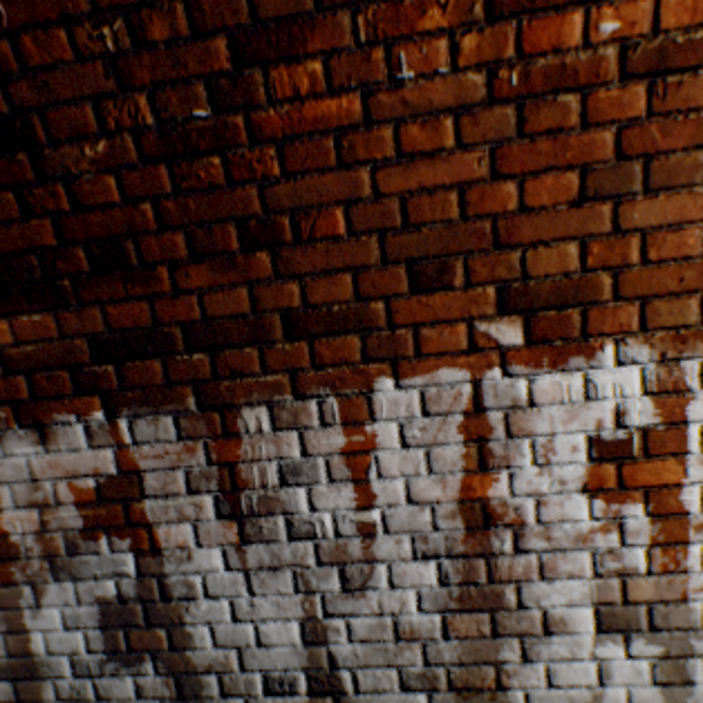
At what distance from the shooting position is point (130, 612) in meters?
2.35

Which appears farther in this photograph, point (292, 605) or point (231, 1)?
point (292, 605)

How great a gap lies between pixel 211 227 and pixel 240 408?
0.55 m

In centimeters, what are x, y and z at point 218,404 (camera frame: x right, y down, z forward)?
(-43, 18, 223)

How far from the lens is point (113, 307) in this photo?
7.19 feet

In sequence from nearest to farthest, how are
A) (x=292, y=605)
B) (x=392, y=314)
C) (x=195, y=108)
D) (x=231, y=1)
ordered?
(x=231, y=1), (x=195, y=108), (x=392, y=314), (x=292, y=605)

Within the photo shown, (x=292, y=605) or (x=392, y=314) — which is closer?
(x=392, y=314)

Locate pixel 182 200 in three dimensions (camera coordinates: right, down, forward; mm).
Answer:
(-490, -418, 2076)

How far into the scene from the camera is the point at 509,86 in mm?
1931

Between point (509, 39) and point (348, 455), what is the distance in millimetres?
1196

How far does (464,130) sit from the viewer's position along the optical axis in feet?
6.50

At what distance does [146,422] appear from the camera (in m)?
2.26

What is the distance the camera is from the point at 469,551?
2.23 metres

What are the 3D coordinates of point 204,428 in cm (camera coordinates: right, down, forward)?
(-48, 26, 225)

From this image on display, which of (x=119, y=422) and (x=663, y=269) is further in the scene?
(x=119, y=422)

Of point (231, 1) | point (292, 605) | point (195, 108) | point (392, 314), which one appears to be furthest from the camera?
point (292, 605)

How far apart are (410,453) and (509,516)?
0.36m

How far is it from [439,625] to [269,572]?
0.58 metres

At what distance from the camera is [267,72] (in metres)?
1.92

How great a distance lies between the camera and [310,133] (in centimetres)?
199

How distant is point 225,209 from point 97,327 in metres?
0.56

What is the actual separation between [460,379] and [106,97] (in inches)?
49.3

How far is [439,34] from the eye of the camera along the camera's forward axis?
1.88m
